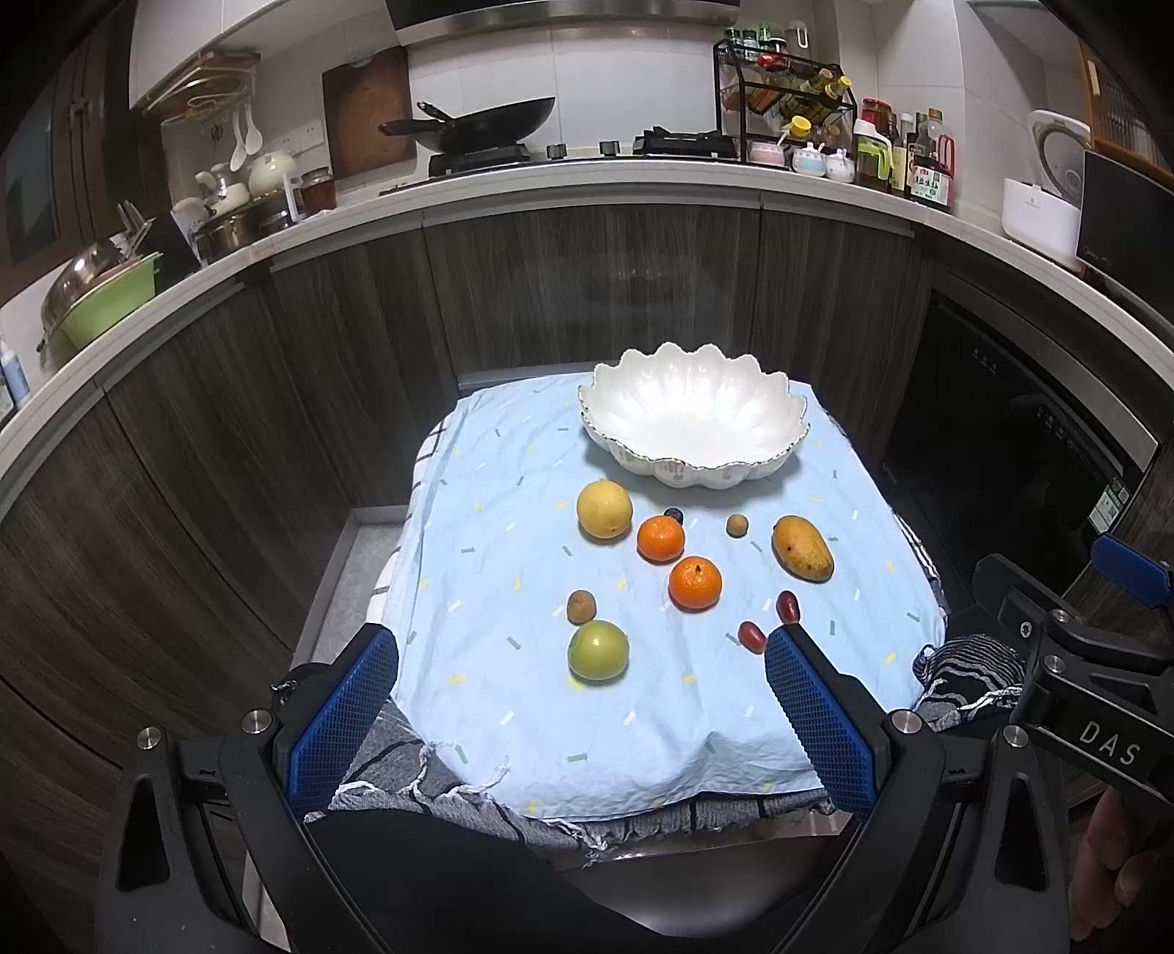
In a depth map from this camera where larger values mean farther, would the wok have a larger value than the small brown fruit at <580, 607>?
yes
Would it be correct to say the wok sits farther from the lens than the small brown fruit at <580, 607>?
yes
If you pan a magnifier upward starting at the photo's bottom edge, which of the green apple or the wok does it pass over first?
the green apple
